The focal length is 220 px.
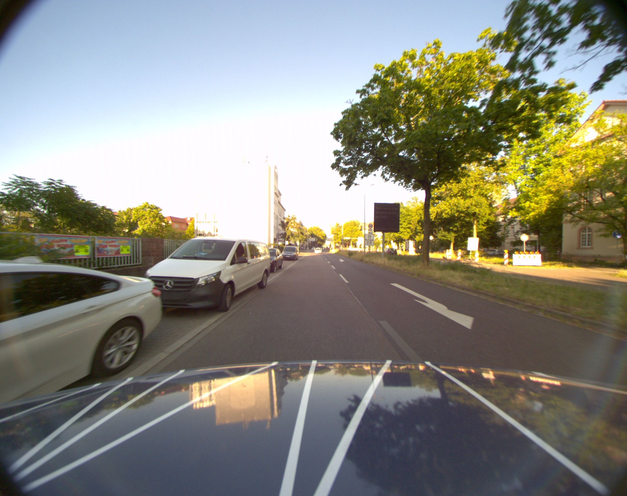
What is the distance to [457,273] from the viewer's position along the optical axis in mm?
10760

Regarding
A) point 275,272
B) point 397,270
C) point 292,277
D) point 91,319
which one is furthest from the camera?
point 275,272

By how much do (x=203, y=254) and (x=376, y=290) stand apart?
20.0 feet

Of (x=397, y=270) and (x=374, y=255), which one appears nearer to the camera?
(x=397, y=270)

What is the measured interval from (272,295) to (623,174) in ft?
81.2

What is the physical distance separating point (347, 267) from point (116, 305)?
50.8ft

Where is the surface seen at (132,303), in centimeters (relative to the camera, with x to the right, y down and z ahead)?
(-254, 74, 306)

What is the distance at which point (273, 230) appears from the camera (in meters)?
55.2

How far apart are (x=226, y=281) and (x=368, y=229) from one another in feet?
73.5

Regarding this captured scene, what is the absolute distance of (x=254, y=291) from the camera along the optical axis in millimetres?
8577

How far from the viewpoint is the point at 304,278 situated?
478 inches

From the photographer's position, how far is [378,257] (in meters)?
22.2

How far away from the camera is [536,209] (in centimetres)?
2041

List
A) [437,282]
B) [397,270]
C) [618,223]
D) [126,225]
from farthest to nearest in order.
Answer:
[126,225] → [618,223] → [397,270] → [437,282]

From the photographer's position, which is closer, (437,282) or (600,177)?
(437,282)

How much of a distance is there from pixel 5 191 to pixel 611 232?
1646 inches

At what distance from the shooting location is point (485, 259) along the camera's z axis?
2765 centimetres

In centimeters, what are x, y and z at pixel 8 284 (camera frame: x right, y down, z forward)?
(-287, 32, 206)

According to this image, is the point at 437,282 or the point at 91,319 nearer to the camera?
the point at 91,319

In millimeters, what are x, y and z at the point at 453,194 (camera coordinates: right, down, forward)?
(22302, -8922, 35316)

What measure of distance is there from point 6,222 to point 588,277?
3773cm

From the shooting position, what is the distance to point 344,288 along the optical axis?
28.8 feet

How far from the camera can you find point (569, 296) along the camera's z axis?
20.0ft
